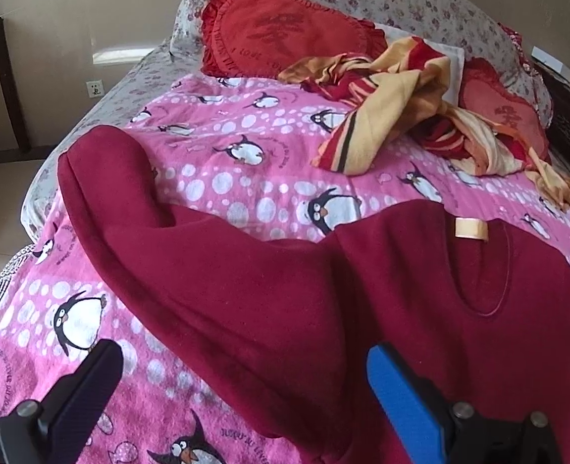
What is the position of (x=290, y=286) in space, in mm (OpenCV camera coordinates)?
(3, 33, 184)

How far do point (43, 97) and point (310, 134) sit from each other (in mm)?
1477

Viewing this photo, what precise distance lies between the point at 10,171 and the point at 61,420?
1.720 m

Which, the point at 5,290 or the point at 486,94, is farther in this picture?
the point at 486,94

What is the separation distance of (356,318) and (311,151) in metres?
0.175

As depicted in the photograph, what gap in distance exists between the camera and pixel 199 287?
0.602 feet

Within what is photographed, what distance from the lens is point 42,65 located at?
0.931 metres

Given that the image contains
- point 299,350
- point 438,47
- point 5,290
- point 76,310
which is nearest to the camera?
point 299,350

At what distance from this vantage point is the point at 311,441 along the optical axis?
0.124 metres

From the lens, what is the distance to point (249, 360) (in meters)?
0.146

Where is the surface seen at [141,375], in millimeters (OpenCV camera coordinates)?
(-87, 88, 161)

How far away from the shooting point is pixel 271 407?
12.6 cm

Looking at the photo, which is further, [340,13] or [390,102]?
[340,13]

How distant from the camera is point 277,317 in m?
0.172

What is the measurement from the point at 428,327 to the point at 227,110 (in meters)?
0.374

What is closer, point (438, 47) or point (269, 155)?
point (269, 155)

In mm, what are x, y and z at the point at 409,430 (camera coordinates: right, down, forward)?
(40, 57, 73)

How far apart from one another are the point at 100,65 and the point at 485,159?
4.533 ft

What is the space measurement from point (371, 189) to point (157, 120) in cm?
30.6

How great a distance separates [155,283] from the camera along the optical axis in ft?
0.612

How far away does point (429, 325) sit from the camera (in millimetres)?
203

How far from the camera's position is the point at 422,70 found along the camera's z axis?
1.016ft

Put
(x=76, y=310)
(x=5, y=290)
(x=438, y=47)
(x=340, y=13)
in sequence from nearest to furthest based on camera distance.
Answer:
(x=76, y=310) → (x=5, y=290) → (x=340, y=13) → (x=438, y=47)
